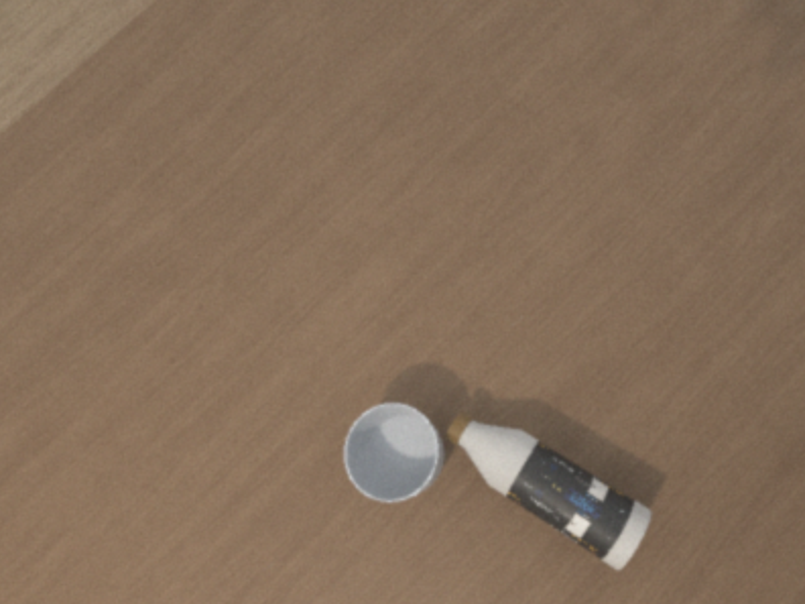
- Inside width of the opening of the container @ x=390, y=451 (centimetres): 8.3
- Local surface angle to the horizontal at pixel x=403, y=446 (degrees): 0
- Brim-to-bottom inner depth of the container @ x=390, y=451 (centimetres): 5.0
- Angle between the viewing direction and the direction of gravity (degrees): 23
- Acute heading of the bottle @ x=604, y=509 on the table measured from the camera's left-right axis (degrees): 34
